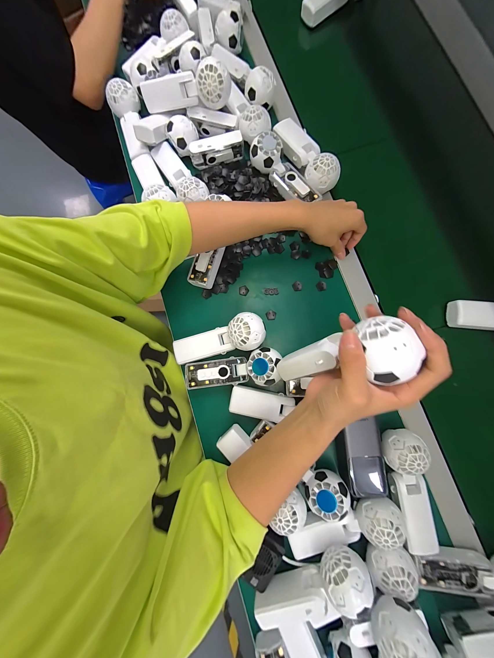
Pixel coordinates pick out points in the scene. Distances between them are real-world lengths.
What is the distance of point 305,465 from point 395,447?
17.0cm

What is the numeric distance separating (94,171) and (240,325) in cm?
93.6

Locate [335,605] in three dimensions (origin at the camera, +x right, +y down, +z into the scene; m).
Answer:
(0.112, 0.351, 0.269)

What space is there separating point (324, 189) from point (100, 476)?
531mm

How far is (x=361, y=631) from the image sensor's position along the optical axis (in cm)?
29.3

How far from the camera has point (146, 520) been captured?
217 millimetres

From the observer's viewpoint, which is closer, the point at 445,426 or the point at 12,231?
the point at 12,231

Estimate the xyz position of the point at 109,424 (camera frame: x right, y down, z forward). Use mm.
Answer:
(-134, 93, 206)

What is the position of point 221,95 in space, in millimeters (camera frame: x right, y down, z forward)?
(-47, -433, 393)

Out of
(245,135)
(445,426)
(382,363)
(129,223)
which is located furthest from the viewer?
(445,426)

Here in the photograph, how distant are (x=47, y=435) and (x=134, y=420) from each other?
8.8cm

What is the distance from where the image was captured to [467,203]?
0.566 m

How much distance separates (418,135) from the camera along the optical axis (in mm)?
626

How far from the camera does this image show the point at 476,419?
48.4cm

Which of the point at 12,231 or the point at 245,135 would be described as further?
the point at 245,135

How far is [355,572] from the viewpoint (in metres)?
0.274

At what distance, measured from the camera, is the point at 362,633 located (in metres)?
0.293

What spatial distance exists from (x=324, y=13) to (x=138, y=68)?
434mm

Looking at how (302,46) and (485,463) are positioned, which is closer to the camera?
(485,463)

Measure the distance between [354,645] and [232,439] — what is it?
0.310 meters

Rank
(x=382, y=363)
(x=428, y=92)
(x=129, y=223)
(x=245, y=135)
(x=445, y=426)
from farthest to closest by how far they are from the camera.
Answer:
(x=428, y=92), (x=445, y=426), (x=245, y=135), (x=129, y=223), (x=382, y=363)

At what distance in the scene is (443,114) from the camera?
56.7 cm

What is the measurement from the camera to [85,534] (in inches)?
6.38
